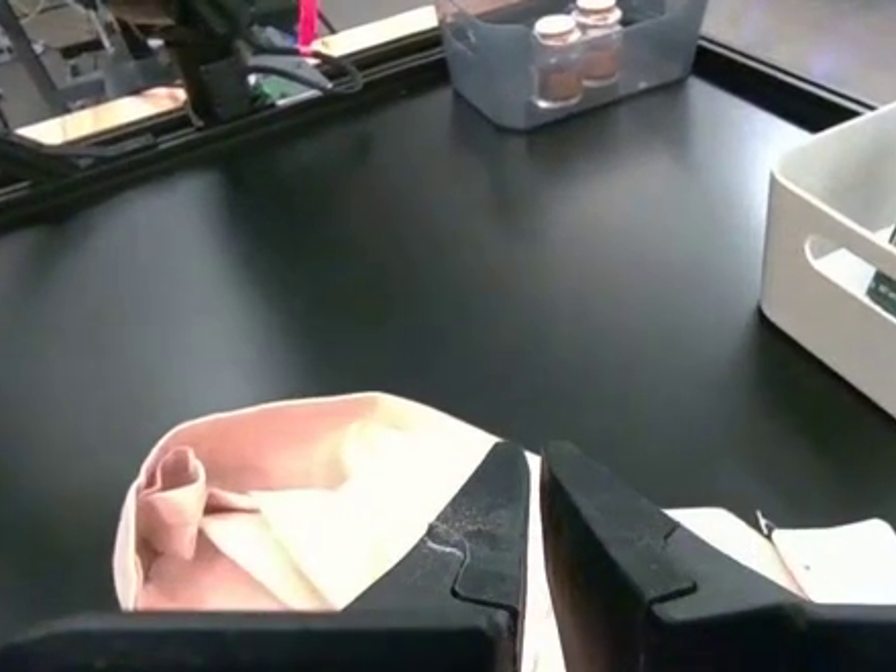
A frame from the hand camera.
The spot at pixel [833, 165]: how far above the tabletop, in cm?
It's 6.4 cm up.
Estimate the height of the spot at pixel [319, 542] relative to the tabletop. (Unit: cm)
Its height is 3.2 cm.
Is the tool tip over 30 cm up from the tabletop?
no
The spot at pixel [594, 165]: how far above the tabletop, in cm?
It's 0.0 cm up.
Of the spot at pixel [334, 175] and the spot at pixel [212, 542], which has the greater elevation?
It's the spot at pixel [212, 542].
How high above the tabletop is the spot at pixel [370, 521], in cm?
Its height is 3.5 cm.
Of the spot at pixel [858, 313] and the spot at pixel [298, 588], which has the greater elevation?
The spot at pixel [858, 313] is higher.
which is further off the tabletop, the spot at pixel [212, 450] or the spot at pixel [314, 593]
It's the spot at pixel [212, 450].
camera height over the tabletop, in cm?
The camera is at 24.7 cm.
